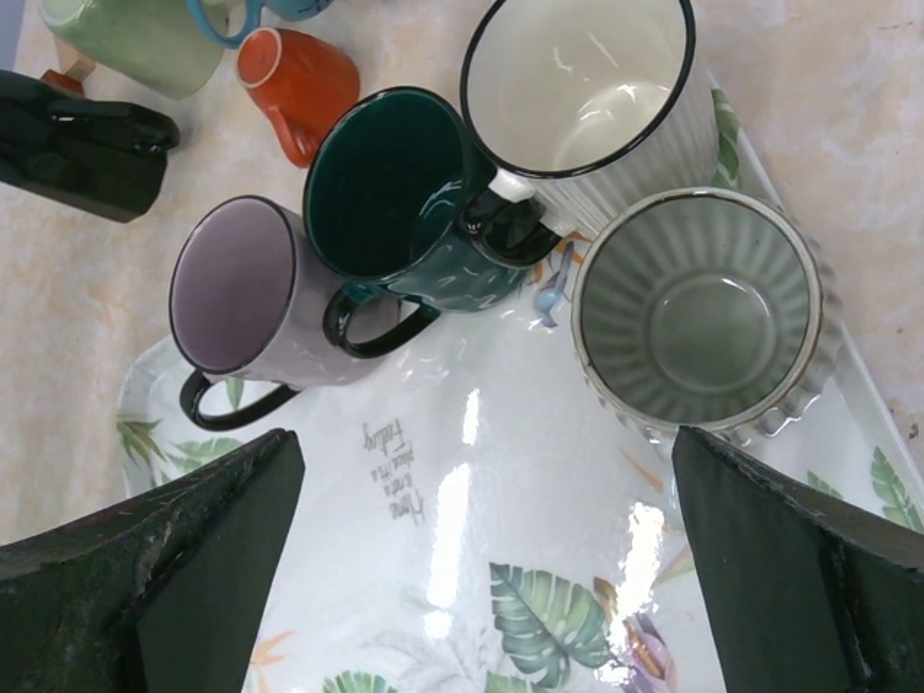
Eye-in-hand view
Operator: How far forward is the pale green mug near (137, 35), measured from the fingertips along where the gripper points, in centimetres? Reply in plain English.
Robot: The fingertips would draw even with the pale green mug near (137, 35) after a forward move of 35.4 cm.
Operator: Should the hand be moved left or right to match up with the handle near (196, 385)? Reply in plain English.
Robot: Horizontally, the handle near (196, 385) is offset from the gripper to the left.
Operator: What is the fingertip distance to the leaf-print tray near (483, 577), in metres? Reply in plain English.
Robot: The leaf-print tray near (483, 577) sits 0.199 m from the gripper's fingertips.
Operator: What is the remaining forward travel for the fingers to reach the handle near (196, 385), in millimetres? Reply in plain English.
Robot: Ignoring sideways offset, the handle near (196, 385) is ahead of the fingertips along the gripper's axis by 112 mm.
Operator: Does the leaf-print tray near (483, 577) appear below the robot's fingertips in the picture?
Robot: Yes.
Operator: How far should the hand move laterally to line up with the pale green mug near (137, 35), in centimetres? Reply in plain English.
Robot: The arm's lateral step to align the jaws with the pale green mug near (137, 35) is 24.2 cm to the left.
